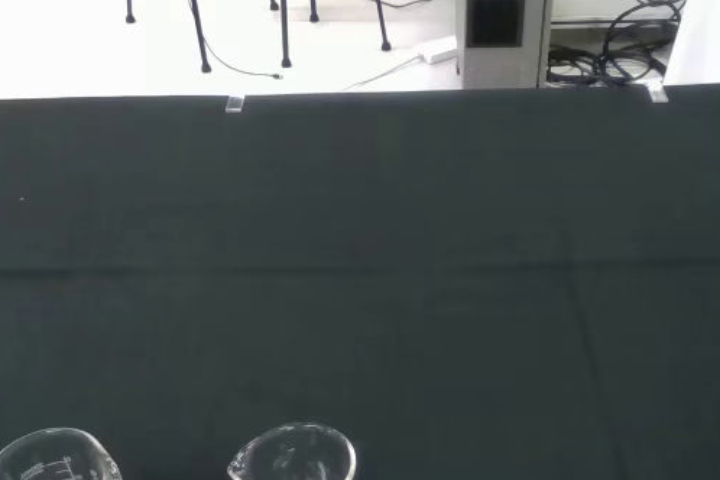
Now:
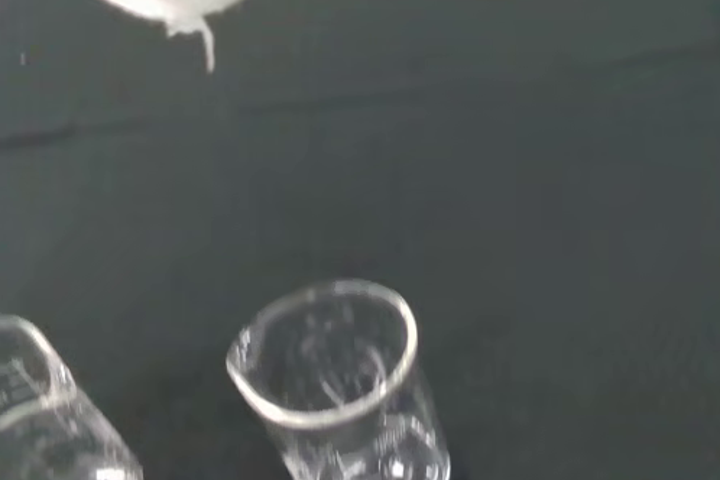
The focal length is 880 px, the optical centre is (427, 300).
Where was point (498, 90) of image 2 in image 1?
[407, 278]
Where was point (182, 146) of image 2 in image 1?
[163, 295]
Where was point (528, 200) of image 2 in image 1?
[425, 365]
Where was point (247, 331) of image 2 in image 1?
[242, 449]
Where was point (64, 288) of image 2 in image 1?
[68, 401]
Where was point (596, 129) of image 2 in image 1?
[475, 317]
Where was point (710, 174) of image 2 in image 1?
[550, 360]
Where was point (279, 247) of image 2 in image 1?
[240, 383]
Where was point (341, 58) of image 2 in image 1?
[291, 237]
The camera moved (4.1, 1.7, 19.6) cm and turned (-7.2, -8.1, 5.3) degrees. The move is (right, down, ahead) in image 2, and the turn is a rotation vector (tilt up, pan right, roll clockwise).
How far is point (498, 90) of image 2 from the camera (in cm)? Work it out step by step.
Match in image 1: (407, 278)
Lens distortion: small
With the camera's turn undone = (407, 278) rotated by (7.2, 8.1, -5.3) degrees = (525, 162)
Disparity in y = 162 - 90 = 72 px
Pixels from centre = 162 - 300 = -138 px
Depth = (focal length * move down - pixels from centre * move ahead) / disparity = (880 * 1.7 - (-138) * 19.6) / 72 = (1496 - (-2704.8)) / 72 = 4200.8 / 72 = 58.3 cm
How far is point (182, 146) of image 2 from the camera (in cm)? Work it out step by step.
Match in image 1: (163, 295)
Lens distortion: small
With the camera's turn undone = (163, 295) rotated by (7.2, 8.1, -5.3) degrees = (288, 204)
Disparity in x = 288 - 182 = 106 px
Pixels from centre = 288 - 427 = -139 px
Depth = (focal length * move right - pixels from centre * move ahead) / disparity = (880 * 4.1 - (-139) * 19.6) / 106 = (3608 - (-2724.4)) / 106 = 6332.4 / 106 = 59.7 cm
